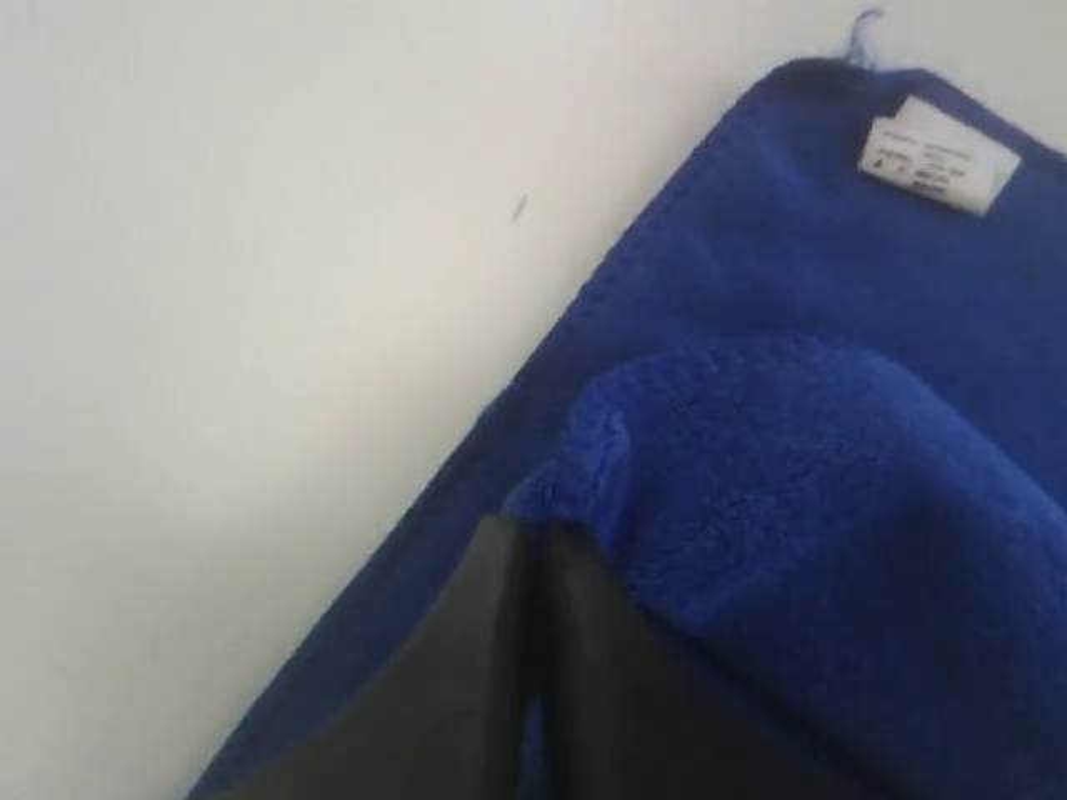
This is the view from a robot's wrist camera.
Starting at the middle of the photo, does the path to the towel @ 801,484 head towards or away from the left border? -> away from
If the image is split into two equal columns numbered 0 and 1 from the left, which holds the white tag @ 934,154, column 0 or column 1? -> column 1
